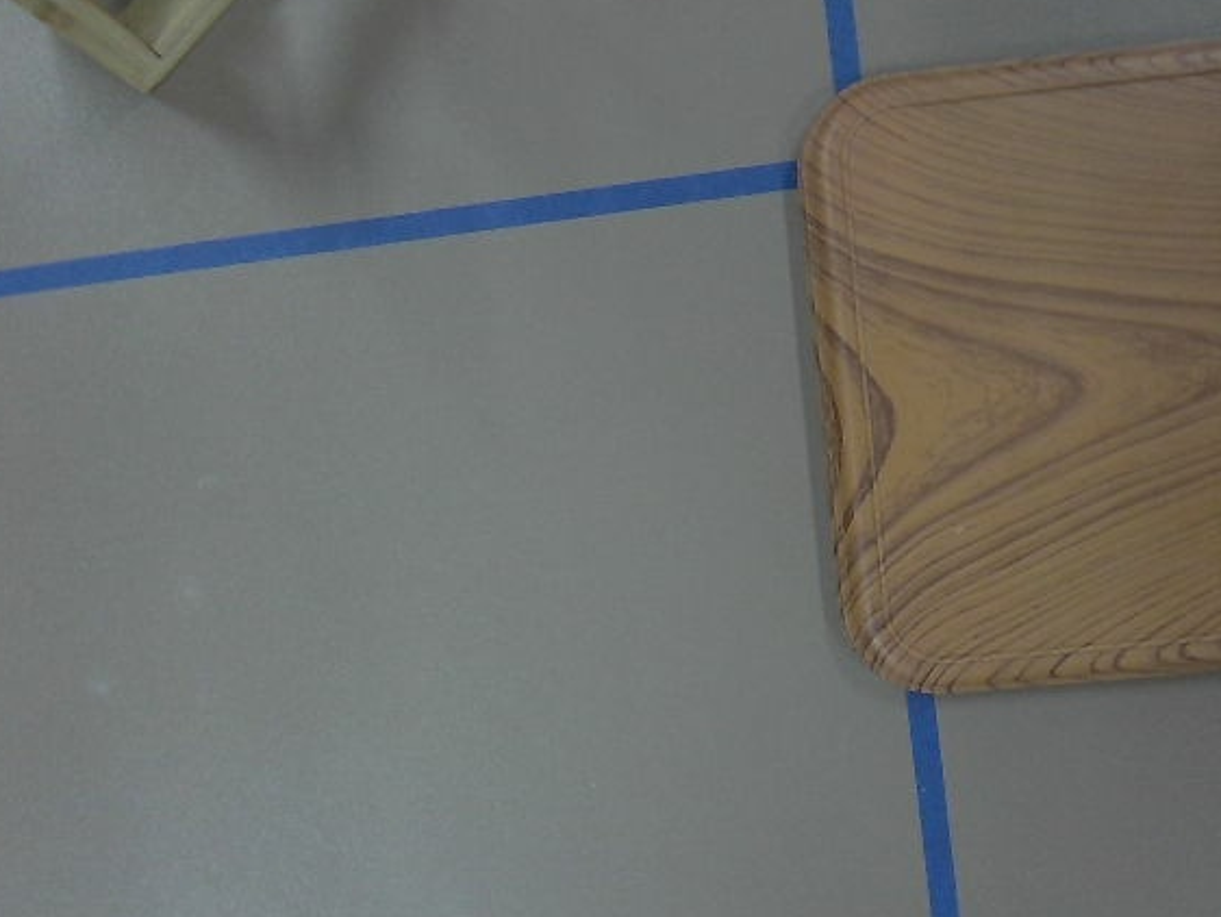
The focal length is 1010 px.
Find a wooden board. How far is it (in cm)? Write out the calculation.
Position in the image: (1067, 253)
Opposite edges: (1059, 62), (1112, 677)
Size in pixels = √((1112 - 1059)² + (677 - 62)²) = 617 px
True size ≈ 21.1 cm
Depth = focal length · true size / size in pixels = 1010 · 21.1 / 617 = 34.5 cm
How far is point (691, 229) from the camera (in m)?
0.363
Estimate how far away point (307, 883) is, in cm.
37.7
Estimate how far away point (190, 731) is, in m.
0.378
